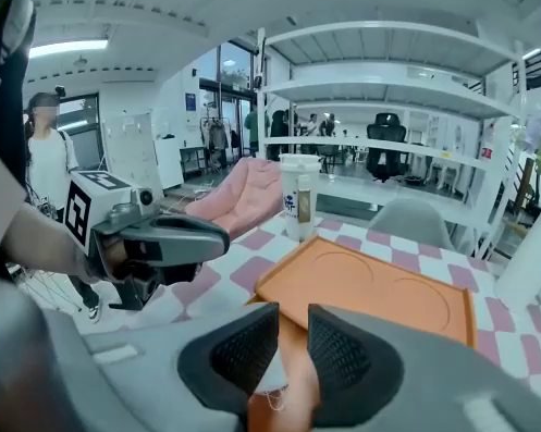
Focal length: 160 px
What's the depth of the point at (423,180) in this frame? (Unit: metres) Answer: 2.7 m
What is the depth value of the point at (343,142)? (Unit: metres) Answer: 1.0 m
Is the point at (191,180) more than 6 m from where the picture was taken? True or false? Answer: false
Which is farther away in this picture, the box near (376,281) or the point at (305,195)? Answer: the point at (305,195)
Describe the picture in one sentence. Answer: A wide-angle view past dark gripper fingers shows a checkered table with an orange tray and a white cup, a hand holding another gripper device at the left, and white shelves, chairs and people in a bright room behind.
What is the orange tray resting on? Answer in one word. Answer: Table
